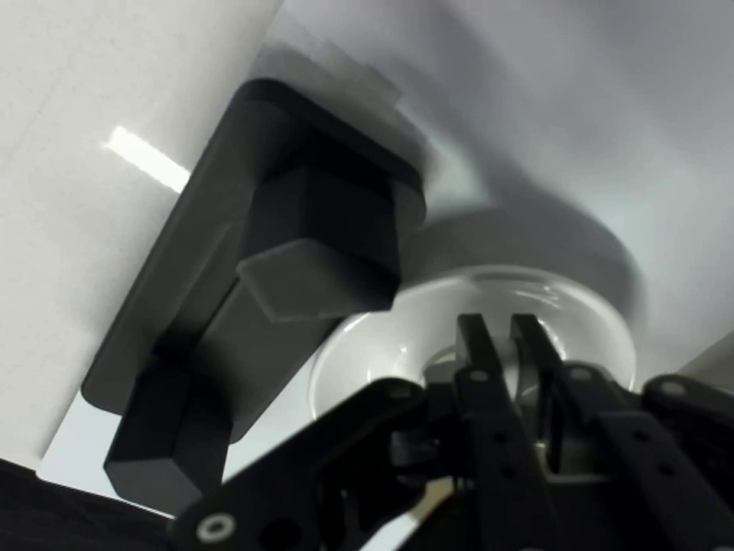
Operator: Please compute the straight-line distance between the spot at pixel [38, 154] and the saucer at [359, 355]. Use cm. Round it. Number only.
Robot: 11
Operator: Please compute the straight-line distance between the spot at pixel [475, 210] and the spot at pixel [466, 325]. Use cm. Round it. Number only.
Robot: 4
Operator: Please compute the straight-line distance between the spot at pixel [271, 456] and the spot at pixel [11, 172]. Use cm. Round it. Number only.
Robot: 13
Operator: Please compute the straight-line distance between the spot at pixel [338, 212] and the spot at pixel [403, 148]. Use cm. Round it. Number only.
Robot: 4
